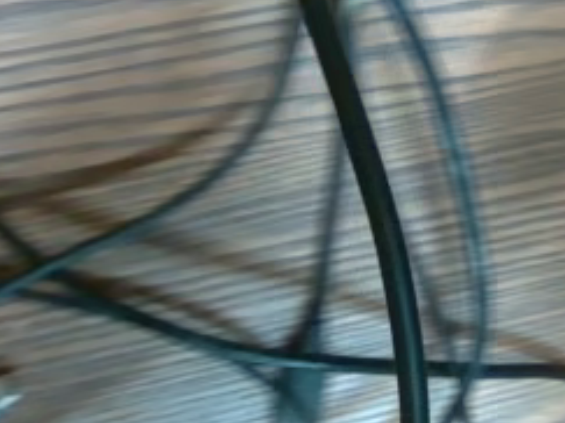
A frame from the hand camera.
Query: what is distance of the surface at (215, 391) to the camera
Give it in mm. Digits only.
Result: 232
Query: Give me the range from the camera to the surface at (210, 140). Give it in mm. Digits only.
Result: 214
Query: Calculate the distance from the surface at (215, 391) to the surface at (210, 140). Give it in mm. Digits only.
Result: 75
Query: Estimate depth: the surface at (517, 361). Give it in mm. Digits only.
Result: 236
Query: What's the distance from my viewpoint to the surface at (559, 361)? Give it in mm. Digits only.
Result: 237
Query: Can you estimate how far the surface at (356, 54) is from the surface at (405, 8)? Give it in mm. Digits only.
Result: 18
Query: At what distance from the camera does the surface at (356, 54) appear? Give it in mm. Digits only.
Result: 210
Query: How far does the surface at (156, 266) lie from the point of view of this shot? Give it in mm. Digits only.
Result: 221
